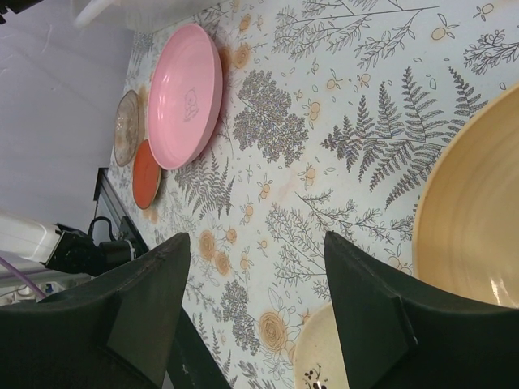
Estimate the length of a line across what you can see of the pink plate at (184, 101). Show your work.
Actual size ≈ 19.2 cm
Edge pixels: (170, 169), (199, 27)
Apparent size = √((199 - 170)² + (169 - 27)²) = 145 px
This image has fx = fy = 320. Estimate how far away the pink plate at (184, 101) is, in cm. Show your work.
Distance from the camera = focal length · actual size / apparent size = 320 · 19.2 / 145 = 42.4 cm
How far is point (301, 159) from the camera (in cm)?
30.0
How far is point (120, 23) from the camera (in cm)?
50.4
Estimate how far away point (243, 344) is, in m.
0.35
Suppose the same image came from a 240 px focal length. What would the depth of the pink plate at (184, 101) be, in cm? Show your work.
Distance from the camera = focal length · actual size / apparent size = 240 · 19.2 / 145 = 31.8 cm
